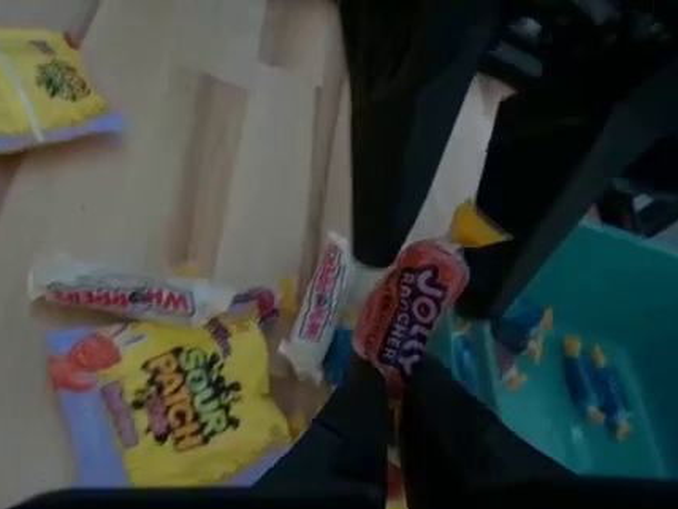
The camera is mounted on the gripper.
The length of the small candy at <178, 300> is about 7.6 cm.
